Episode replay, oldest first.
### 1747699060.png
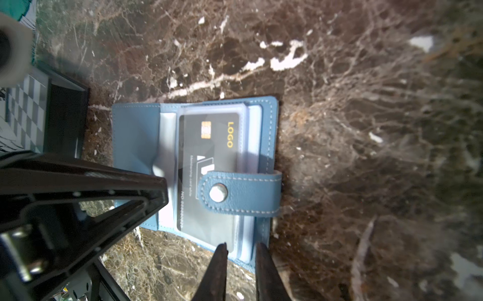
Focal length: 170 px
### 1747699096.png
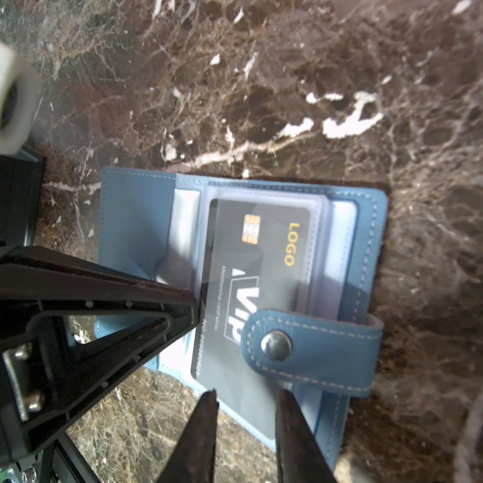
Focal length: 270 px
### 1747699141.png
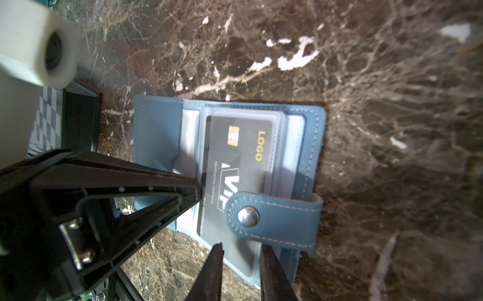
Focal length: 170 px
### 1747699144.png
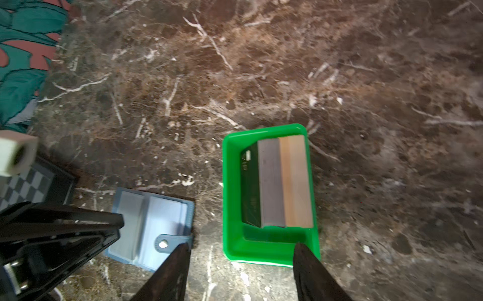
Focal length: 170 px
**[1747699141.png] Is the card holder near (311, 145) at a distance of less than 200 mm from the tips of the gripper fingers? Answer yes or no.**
yes

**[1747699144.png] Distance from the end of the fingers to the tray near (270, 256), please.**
93 mm

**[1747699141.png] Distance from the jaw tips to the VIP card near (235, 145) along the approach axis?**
34 mm

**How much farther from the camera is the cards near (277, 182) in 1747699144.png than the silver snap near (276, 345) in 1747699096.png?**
89 mm

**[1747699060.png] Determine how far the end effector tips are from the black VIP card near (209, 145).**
64 mm

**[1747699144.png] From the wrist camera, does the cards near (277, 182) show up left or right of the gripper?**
right

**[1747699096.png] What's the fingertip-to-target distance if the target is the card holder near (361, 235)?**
70 mm

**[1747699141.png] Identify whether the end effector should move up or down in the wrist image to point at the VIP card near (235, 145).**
up

